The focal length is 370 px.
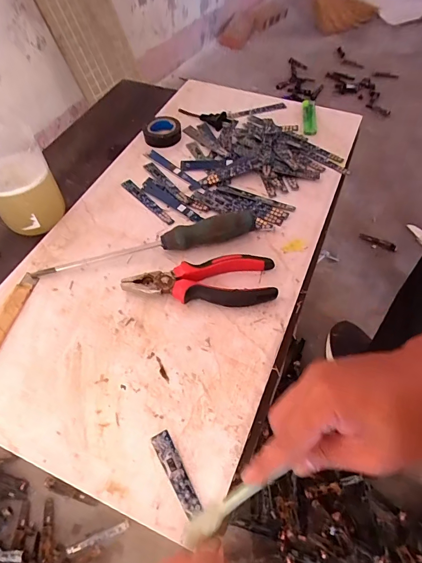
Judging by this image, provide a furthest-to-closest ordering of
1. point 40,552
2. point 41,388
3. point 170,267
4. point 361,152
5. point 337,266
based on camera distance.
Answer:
point 361,152, point 337,266, point 40,552, point 170,267, point 41,388

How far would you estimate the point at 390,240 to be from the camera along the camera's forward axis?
992 millimetres

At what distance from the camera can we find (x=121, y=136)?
0.564 meters

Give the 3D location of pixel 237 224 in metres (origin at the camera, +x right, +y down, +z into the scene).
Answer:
(0.030, -0.064, 0.414)

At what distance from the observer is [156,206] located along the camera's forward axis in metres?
0.461

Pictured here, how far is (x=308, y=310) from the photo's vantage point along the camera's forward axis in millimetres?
898

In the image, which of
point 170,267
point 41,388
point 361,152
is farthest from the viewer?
point 361,152

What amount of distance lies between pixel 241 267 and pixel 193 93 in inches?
13.84

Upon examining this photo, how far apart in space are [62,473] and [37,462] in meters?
0.023

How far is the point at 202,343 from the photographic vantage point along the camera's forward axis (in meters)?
0.358

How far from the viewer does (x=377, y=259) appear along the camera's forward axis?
38.19 inches

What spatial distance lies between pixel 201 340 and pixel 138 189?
0.231 metres

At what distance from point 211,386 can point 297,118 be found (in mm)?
443

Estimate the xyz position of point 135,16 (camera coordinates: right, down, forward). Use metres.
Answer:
(-0.254, -0.886, 1.235)

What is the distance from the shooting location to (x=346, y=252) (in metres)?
0.978

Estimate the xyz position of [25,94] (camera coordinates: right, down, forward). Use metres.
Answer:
(-0.510, -0.516, 1.017)

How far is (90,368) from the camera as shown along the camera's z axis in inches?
13.59

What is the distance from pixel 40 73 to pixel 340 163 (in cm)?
93.2

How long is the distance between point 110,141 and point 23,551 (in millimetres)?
699

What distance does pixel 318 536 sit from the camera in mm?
636

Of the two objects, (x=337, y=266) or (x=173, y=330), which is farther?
(x=337, y=266)

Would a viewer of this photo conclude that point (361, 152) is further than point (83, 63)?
Yes
